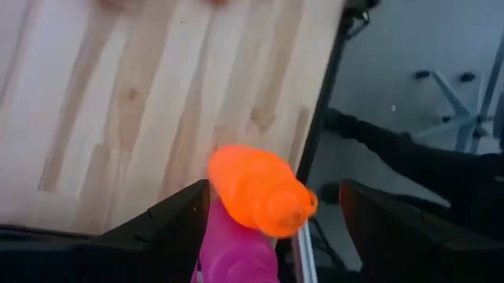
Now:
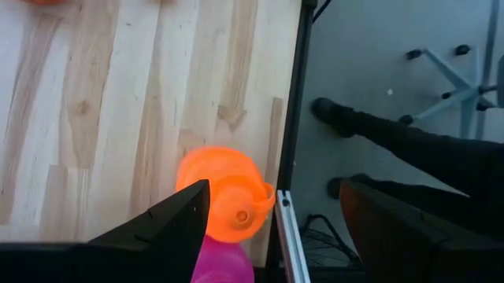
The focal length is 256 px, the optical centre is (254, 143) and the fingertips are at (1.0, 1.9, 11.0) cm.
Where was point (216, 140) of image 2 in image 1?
[246, 139]
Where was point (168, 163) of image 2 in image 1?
[201, 155]
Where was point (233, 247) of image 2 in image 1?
[262, 239]
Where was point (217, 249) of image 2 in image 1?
[248, 240]
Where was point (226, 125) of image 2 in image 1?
[256, 127]
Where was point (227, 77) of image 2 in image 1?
[264, 82]
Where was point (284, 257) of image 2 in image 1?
[294, 254]
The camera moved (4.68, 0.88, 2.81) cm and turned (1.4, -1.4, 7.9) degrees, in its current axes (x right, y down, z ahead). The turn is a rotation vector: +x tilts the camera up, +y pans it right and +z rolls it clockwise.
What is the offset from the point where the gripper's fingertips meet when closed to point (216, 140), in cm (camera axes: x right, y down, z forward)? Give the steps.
Match in image 1: (246, 139)
Lens distortion: small
With the camera's turn undone = (246, 139) rotated by (-1.4, 1.4, -7.9) degrees = (252, 146)
Parallax in x = 252 - 216 = 36 px
Pixels from centre = 252 - 254 = -2 px
Depth = (focal length * move right - pixels from centre * move ahead) / parallax = (256 * 4.68 - (-2) * 2.81) / 36 = (1198.08 - (-5.62)) / 36 = 1203.7 / 36 = 33.4 cm
Right of the camera = (x - centre x) * depth / focal length = (216 - 254) * 33.4 / 256 = -5.0 cm
Down from the camera = (y - centre y) * depth / focal length = (140 - 143) * 33.4 / 256 = -0.4 cm
From the fingertips = (right, down, depth) - fingertips = (-5.0, -0.4, 33.4) - (1.0, 1.9, 11.0) = (-6.0, -2.3, 22.4) cm
Is that point where the fingertips would close? no
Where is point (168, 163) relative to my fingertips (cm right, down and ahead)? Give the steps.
Match in image 1: (201, 155)
Lens distortion: small
With the camera's turn undone = (201, 155) rotated by (-1.4, 1.4, -7.9) degrees = (210, 168)
Parallax in x = 210 - 168 = 42 px
Pixels from centre = 210 - 254 = -44 px
Depth = (focal length * move right - pixels from centre * move ahead) / parallax = (256 * 4.68 - (-44) * 2.81) / 42 = (1198.08 - (-123.64)) / 42 = 1321.72 / 42 = 31.5 cm
Right of the camera = (x - centre x) * depth / focal length = (168 - 254) * 31.5 / 256 = -10.6 cm
Down from the camera = (y - centre y) * depth / focal length = (163 - 143) * 31.5 / 256 = 2.5 cm
From the fingertips = (right, down, depth) - fingertips = (-10.6, 2.5, 31.5) - (1.0, 1.9, 11.0) = (-11.6, 0.6, 20.5) cm
Is that point where the fingertips would close? no
